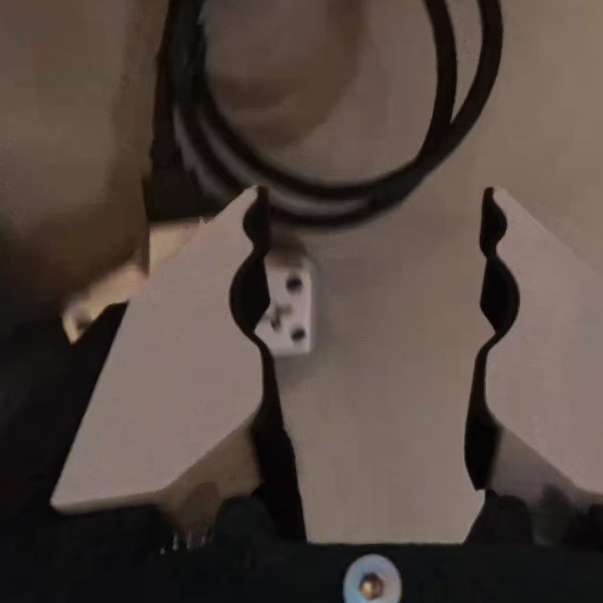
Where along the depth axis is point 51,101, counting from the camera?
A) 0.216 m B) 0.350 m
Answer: A)
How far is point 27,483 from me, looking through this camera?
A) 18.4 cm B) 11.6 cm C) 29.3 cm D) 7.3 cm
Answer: D)
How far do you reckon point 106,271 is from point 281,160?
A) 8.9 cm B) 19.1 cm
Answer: A)
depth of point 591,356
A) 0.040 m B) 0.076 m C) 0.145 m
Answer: B)
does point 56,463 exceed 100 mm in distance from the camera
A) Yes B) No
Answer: B)
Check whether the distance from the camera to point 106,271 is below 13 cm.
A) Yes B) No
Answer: B)
